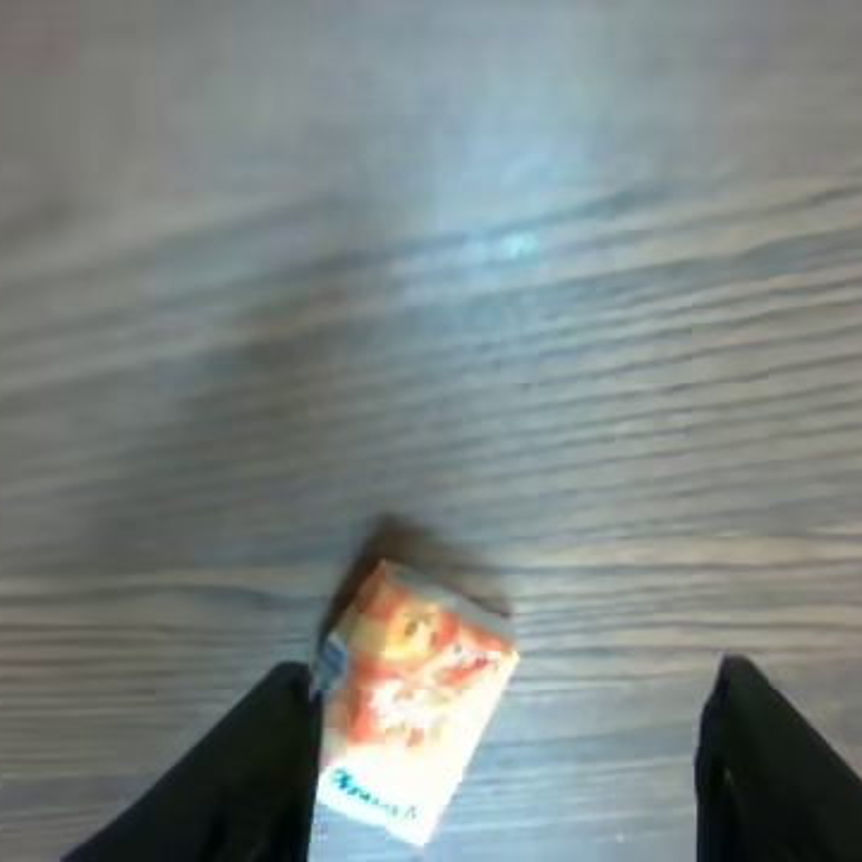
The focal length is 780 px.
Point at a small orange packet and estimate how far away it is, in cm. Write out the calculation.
Pixel: (417, 654)
Opposite edges: (318, 664), (477, 741)
Apparent size = sqrt((477 - 318)**2 + (741 - 664)**2) = 177 px
Real size ~ 5.7 cm
Depth = focal length * real size / apparent size = 780 * 5.7 / 177 = 25.1 cm
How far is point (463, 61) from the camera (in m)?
0.241
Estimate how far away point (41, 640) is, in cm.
25.5
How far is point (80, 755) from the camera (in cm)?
26.3
